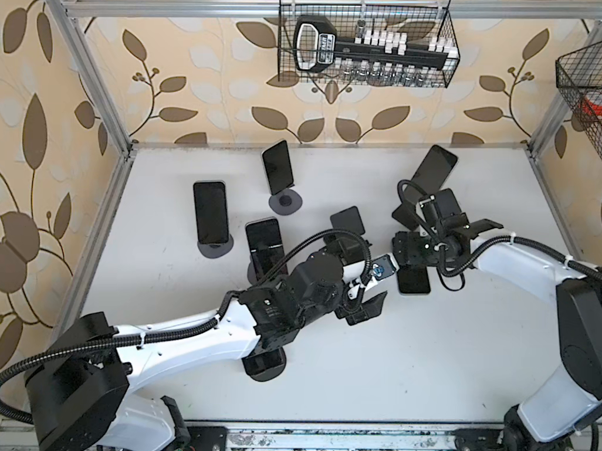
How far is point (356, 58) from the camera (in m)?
0.882
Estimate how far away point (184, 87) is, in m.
1.121
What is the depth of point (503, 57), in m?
1.046
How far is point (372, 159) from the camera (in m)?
1.226
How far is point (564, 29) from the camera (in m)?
0.995
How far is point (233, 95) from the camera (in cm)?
114.5
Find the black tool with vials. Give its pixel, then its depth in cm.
(317, 44), 85.7 cm
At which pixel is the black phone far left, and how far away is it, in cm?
(211, 206), 95.3 cm
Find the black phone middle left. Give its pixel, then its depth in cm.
(265, 241), 88.9 cm
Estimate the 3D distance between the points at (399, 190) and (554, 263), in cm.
29.9
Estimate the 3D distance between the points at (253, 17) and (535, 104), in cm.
77.6
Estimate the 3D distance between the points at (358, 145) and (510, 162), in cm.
42.5
